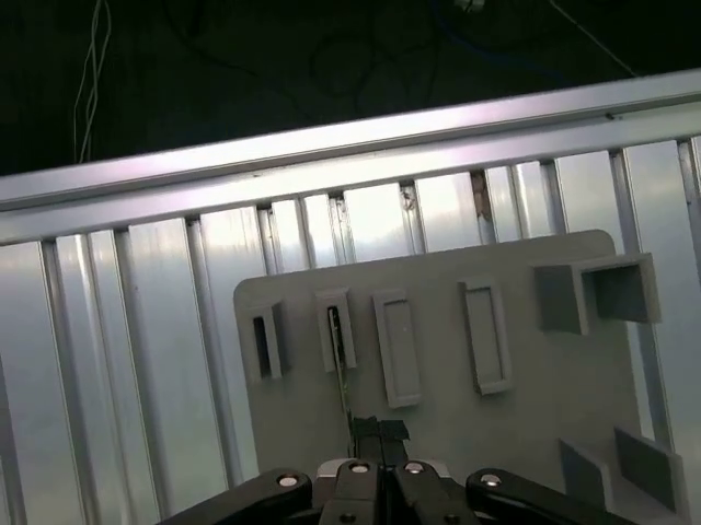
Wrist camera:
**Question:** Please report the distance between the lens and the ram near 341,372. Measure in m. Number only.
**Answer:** 0.22

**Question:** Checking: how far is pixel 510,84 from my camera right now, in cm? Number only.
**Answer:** 109

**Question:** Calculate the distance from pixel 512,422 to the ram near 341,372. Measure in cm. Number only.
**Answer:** 10

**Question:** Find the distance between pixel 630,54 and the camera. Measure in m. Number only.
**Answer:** 1.10

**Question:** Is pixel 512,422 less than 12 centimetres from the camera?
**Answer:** Nope

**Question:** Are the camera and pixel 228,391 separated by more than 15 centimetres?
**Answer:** Yep

